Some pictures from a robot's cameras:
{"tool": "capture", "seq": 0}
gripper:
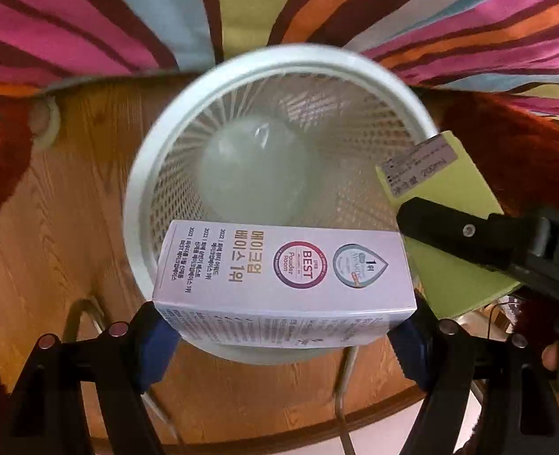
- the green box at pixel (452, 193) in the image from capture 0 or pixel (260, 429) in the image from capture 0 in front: green box at pixel (452, 193) in the image from capture 0
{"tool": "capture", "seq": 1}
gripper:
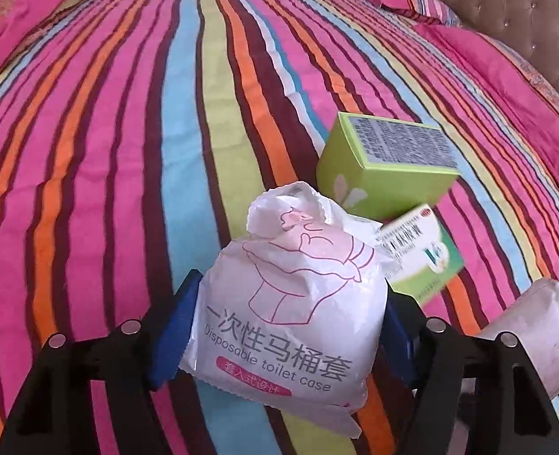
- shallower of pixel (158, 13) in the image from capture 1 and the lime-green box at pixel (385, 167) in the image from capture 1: lime-green box at pixel (385, 167) in the image from capture 1
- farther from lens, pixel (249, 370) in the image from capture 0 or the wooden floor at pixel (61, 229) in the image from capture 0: pixel (249, 370) in the image from capture 0
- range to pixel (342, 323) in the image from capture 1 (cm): 7.6
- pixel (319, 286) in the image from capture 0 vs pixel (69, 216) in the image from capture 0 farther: pixel (69, 216) in the image from capture 0
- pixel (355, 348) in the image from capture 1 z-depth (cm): 7.5
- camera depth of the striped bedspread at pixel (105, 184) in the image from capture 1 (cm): 15.8
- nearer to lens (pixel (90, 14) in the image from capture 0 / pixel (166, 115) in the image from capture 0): pixel (90, 14) in the image from capture 0
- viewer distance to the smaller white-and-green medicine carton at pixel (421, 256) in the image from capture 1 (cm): 14.9
